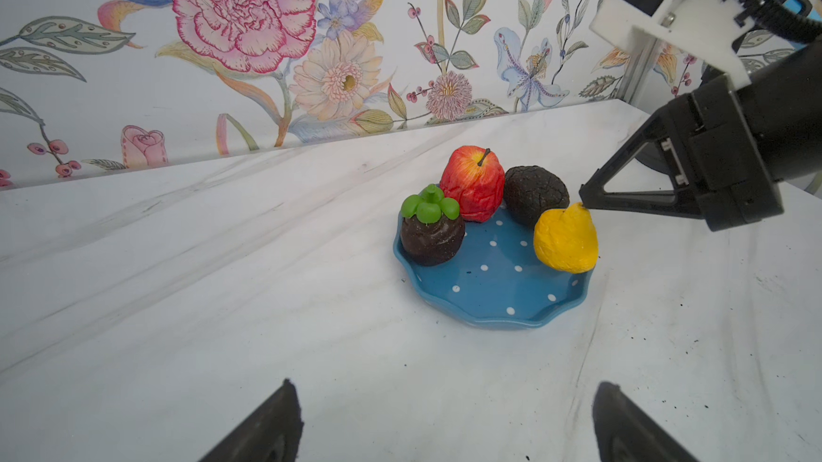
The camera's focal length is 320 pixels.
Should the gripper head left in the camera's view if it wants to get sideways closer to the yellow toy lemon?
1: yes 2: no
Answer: 2
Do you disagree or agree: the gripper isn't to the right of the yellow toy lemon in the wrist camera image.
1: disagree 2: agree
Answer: 2
